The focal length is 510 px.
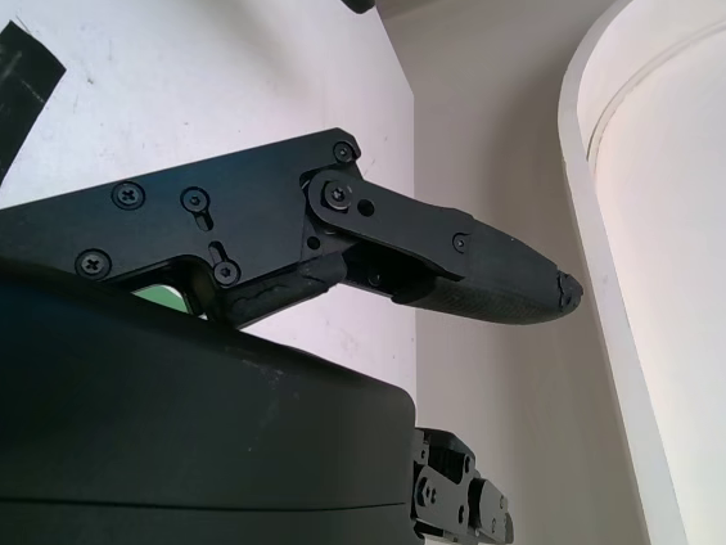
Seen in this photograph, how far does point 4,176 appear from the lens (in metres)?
0.218

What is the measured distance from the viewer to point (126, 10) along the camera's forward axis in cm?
30.1

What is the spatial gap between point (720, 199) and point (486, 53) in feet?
1.813

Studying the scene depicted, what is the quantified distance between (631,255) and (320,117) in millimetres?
565

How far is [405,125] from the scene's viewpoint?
92.3cm

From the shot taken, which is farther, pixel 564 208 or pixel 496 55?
pixel 496 55

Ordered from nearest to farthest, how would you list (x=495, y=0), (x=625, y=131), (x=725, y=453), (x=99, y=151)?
(x=99, y=151) < (x=725, y=453) < (x=625, y=131) < (x=495, y=0)

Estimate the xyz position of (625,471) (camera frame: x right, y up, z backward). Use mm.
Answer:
(342, -259, -650)

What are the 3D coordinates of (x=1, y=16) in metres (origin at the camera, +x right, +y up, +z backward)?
(-0.163, 0.116, -0.228)

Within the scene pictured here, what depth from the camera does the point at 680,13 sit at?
36.21 inches

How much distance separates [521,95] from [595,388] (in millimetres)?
599

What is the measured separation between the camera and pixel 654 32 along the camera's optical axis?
0.940 meters

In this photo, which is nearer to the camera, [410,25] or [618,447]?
[618,447]

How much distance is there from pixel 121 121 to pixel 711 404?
778mm

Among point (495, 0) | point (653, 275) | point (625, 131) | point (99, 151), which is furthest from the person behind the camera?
point (495, 0)

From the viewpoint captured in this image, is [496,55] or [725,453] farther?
[496,55]

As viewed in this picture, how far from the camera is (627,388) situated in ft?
2.040

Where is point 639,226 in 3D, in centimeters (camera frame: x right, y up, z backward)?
(45.9, 7.6, -82.6)

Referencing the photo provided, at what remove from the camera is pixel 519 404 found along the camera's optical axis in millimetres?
726

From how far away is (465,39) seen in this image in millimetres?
1118

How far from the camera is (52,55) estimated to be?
249 millimetres

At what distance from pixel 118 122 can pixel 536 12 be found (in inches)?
42.41

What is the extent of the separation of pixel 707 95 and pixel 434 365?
0.693m
